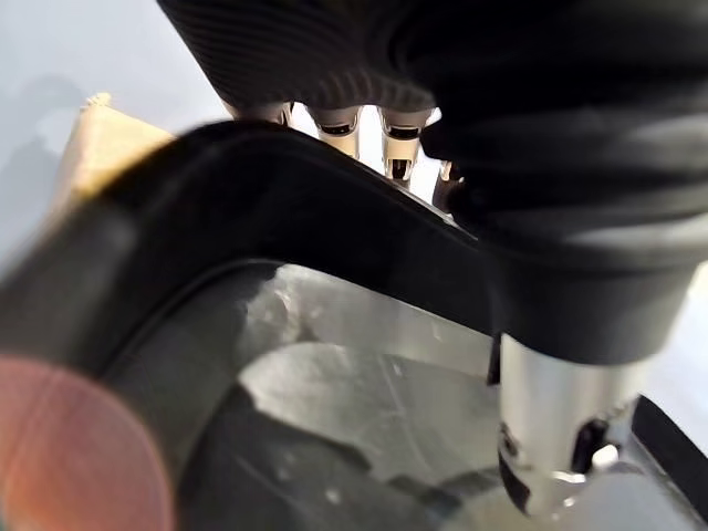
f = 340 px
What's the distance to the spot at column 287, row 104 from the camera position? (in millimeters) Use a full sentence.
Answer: The camera is separated from the spot at column 287, row 104 by 119 mm.
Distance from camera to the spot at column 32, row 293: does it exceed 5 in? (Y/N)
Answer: N
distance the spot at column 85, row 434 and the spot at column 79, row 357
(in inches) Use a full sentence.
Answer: The distance from the spot at column 85, row 434 to the spot at column 79, row 357 is 0.9 in.
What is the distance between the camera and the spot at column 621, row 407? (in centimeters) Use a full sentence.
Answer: Measured from the camera, the spot at column 621, row 407 is 6.7 cm away.
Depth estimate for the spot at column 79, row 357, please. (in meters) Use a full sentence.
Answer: The distance from the camera to the spot at column 79, row 357 is 0.102 m.
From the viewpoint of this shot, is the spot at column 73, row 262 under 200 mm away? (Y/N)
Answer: Y
